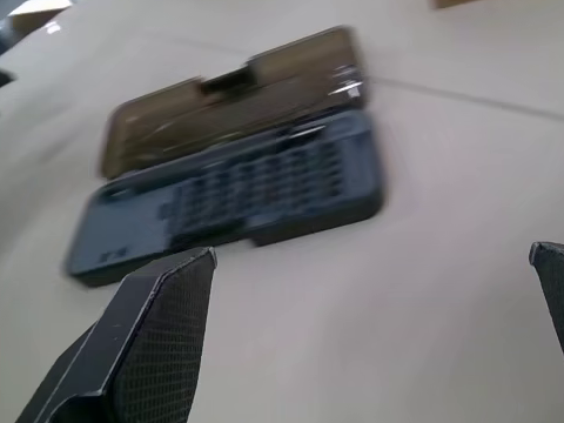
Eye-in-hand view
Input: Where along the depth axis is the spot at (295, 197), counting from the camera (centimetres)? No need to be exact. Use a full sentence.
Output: Measured from the camera, the spot at (295, 197) is 25cm away.
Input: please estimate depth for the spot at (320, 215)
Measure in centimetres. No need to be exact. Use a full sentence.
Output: The camera sees the spot at (320, 215) at a depth of 24cm.
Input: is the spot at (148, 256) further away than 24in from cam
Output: Nope
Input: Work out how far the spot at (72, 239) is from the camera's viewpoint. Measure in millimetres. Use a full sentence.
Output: The camera is separated from the spot at (72, 239) by 341mm.
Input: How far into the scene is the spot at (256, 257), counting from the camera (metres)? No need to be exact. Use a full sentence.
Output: The spot at (256, 257) is at a depth of 0.26m.
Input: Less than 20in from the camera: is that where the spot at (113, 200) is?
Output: Yep
